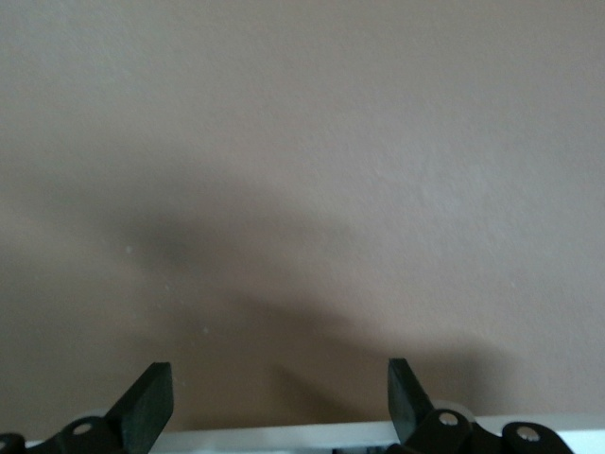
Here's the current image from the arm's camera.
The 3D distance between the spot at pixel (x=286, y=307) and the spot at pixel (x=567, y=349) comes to 15.9 cm.
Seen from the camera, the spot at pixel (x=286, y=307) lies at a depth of 20.7 cm.
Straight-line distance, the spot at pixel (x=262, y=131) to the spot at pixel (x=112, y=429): 14.8 cm.
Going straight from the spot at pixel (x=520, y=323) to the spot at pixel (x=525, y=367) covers 2.6 cm.
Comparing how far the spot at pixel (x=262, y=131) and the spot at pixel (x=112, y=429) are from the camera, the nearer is the spot at pixel (x=112, y=429).
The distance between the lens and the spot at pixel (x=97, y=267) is 20.8 cm.
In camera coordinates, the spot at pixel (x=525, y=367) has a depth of 20.5 cm.
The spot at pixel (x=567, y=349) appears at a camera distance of 20.3 cm.
